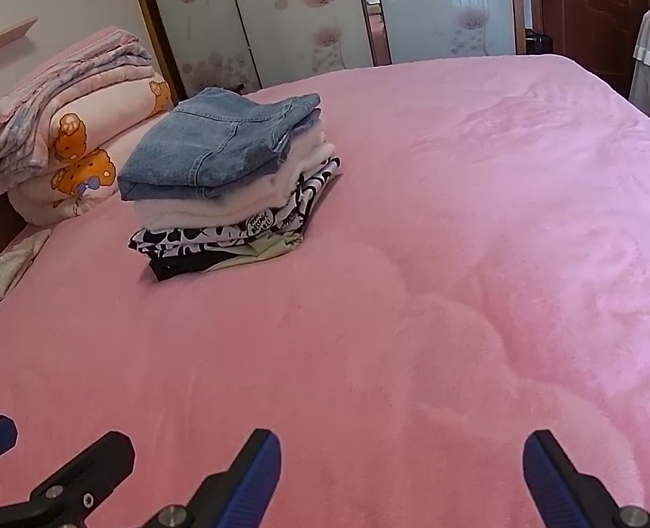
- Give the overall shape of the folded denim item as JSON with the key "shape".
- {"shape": "roughly rectangular"}
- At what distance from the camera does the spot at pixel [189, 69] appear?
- Approximately 231.2 cm.
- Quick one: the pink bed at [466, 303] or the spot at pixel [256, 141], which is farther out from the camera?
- Farther: the spot at pixel [256, 141]
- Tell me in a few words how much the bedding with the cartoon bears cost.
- Can't tell from the photo.
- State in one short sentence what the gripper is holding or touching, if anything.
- The gripper's open jaws aren't holding anything.
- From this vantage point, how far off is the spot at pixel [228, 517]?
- Somewhere near 7.6 cm.
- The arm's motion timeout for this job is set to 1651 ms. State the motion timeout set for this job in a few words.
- 1651 ms
